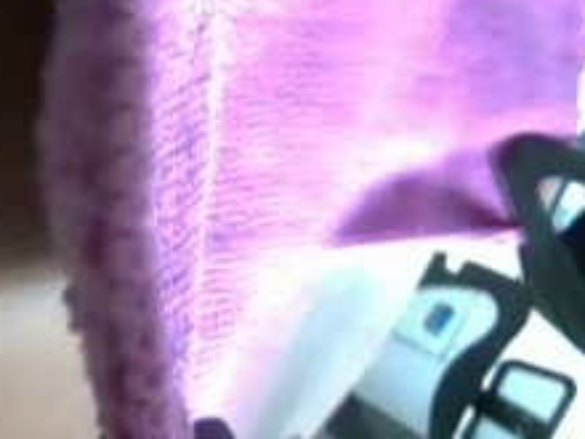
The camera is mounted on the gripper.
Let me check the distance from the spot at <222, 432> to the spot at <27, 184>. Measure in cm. 5.8 cm
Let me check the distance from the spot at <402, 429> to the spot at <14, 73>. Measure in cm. 195.4 cm
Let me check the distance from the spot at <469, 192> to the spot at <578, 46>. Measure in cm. 5.7 cm
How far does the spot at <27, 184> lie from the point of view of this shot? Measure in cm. 12.9 cm
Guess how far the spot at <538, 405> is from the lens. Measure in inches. 75.4 in
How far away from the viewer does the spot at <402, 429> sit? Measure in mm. 1988 mm
